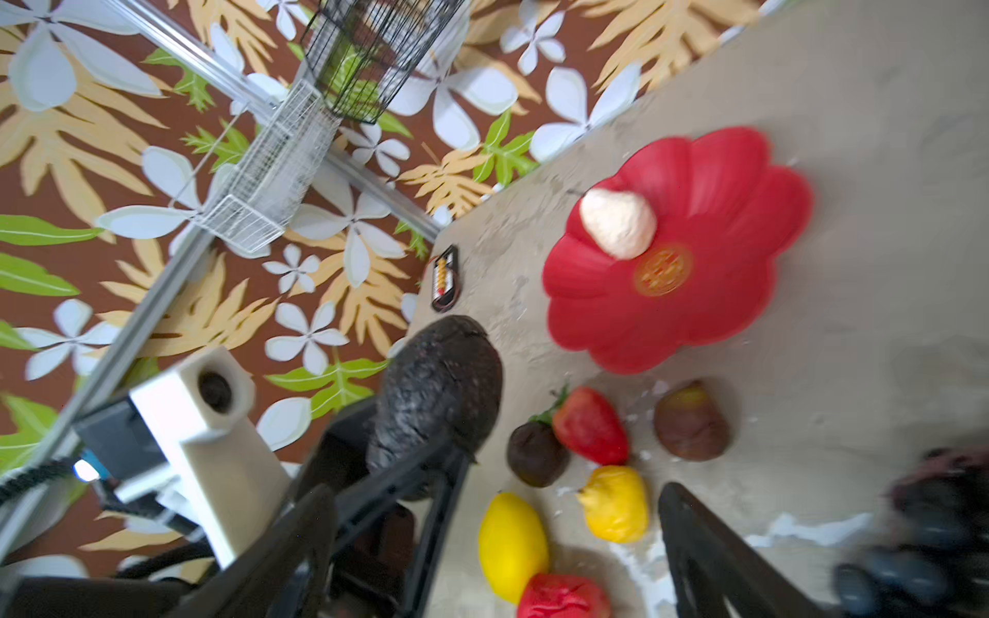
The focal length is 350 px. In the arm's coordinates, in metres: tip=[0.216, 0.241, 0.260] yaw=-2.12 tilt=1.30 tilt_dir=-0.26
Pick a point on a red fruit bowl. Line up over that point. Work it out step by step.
Red fruit bowl: at (685, 294)
Going straight down, the gripper lands at: (768, 573)
Error right in the image ≈ 0.027 m (measured in the arm's xy plane; from this camera angle, the point appears left of the landing spot)
Error up in the image ≈ 0.209 m
Image right, in the arm's axes = (cos(yaw), sin(yaw)) = (cos(-2.12), sin(-2.12)) = (-0.522, -0.853)
Image up, in the arm's axes = (-sin(yaw), cos(yaw)) = (0.853, -0.522)
Move = error right * image right + error up * image up = 0.027 * (-0.522, -0.853) + 0.209 * (0.853, -0.522) = (0.164, -0.132) m
Goal = tip + move = (0.216, 0.241) + (0.164, -0.132) = (0.380, 0.109) m
Length of the move = sqrt(0.164^2 + (-0.132)^2) = 0.211 m
Lined up before moving (within 0.02 m)? 0.211 >= 0.02, so no
